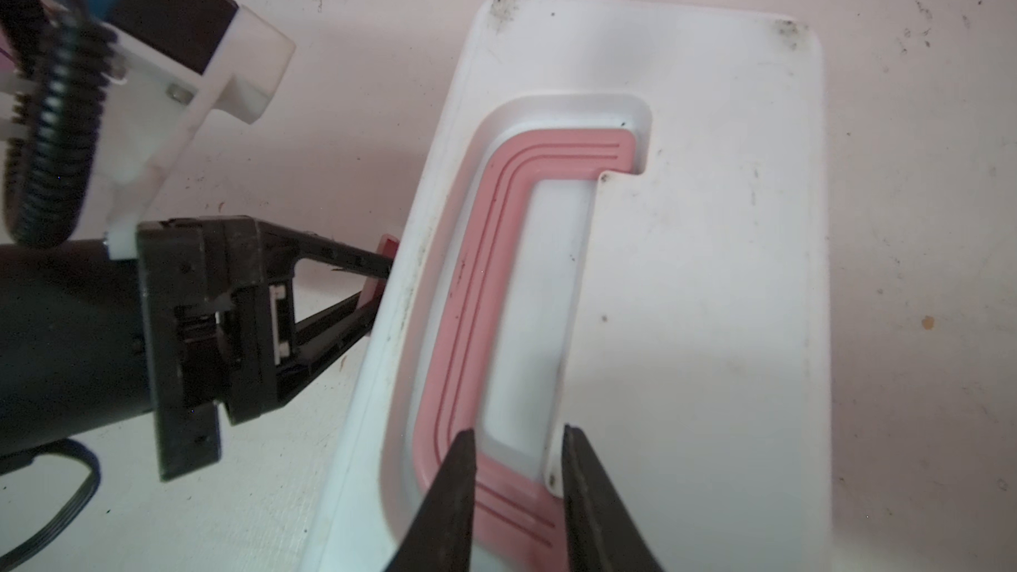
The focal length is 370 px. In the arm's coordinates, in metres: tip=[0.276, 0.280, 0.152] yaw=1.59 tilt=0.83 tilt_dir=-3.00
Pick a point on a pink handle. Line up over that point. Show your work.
Pink handle: pixel (462, 280)
Spot straight below the gripper: (520, 435)
Offset right in the picture ≈ -0.020 m
Offset up in the picture ≈ 0.048 m
Picture right, in the arm's axes = (cos(yaw), sin(yaw)) = (cos(1.59), sin(1.59)) = (-0.019, 1.000)
Picture up, in the arm's axes = (-sin(yaw), cos(yaw)) = (-1.000, -0.019)
Move = offset right × picture right + offset up × picture up = -0.020 × (-0.019, 1.000) + 0.048 × (-1.000, -0.019) = (-0.048, -0.021) m
Goal = tip + move = (0.276, 0.280) + (-0.048, -0.021) = (0.228, 0.259) m
Distance to move = √((-0.048)² + (-0.021)²) = 0.052 m
Lined up before moving (within 0.02 m)? 0.052 ≥ 0.02, so no
